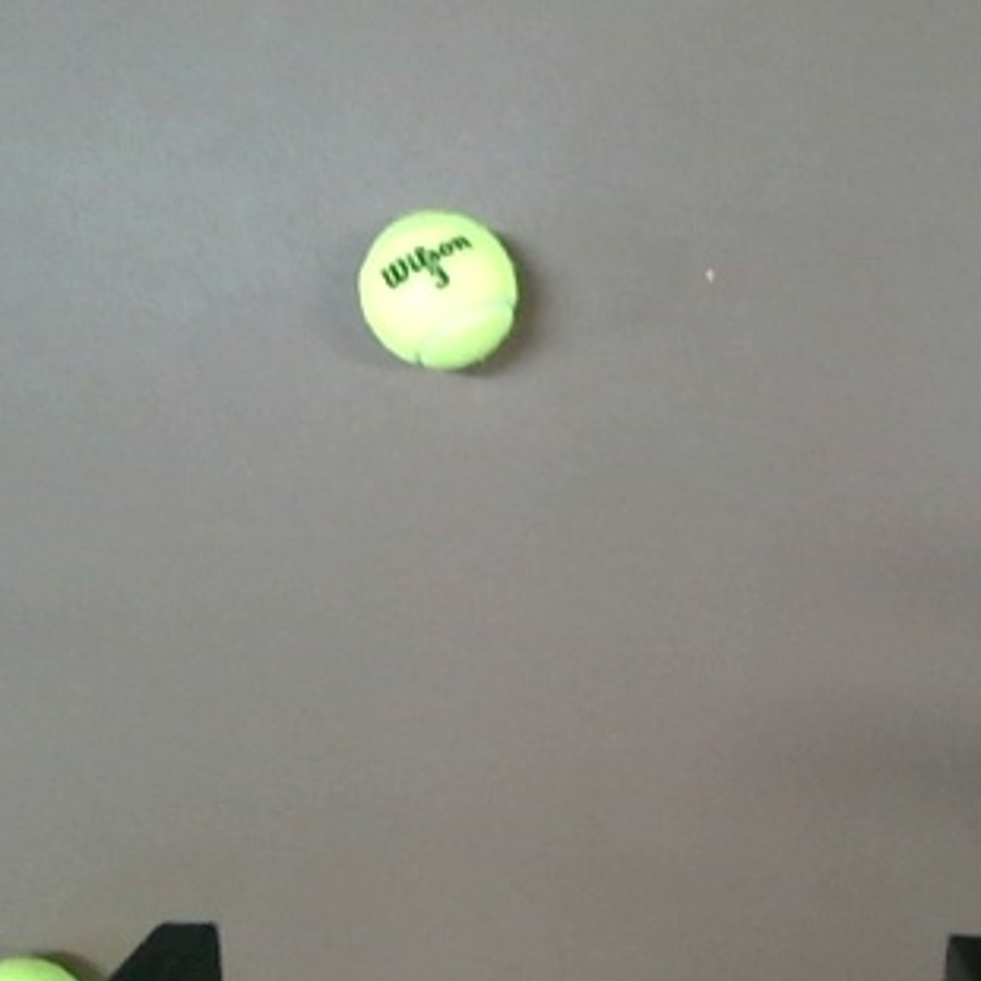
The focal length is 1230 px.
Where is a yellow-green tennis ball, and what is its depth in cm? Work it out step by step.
Position in the image: (438, 289)
Edges: (382, 231), (498, 348)
Apparent size = √((498 − 382)² + (348 − 231)²) = 165 px
True size ≈ 6.9 cm
Depth = focal length × true size ÷ apparent size = 1230 × 6.9 ÷ 165 = 51.4 cm
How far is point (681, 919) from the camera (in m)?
0.618
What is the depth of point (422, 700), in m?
0.606
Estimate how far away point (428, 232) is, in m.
0.523
